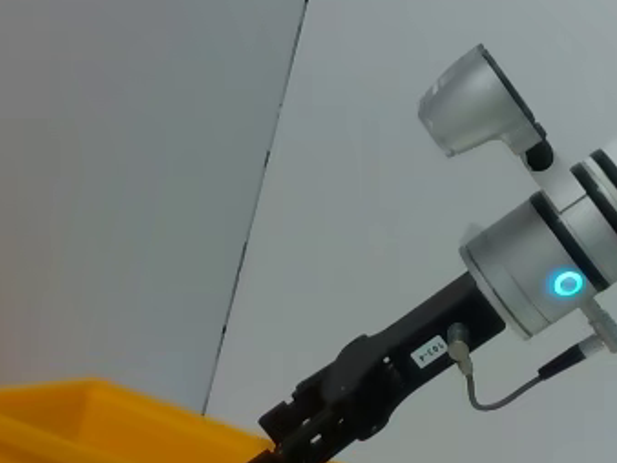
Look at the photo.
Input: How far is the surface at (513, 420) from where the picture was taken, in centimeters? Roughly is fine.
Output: It's about 89 cm away.
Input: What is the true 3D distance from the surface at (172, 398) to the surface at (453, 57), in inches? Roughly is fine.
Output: That's roughly 14 in.
